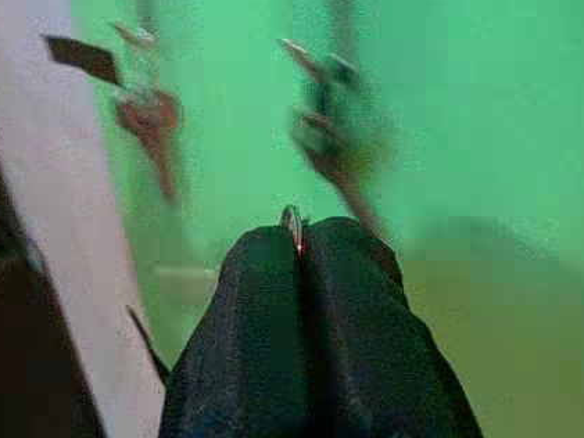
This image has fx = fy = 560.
camera proximity pixel (500, 110) vs pixel (415, 320): pixel (415, 320)
pixel (530, 35) z distance from camera: 9.4 centimetres
depth reading for pixel (153, 140): 23.8 centimetres
pixel (580, 276) camera depth: 10.4 centimetres
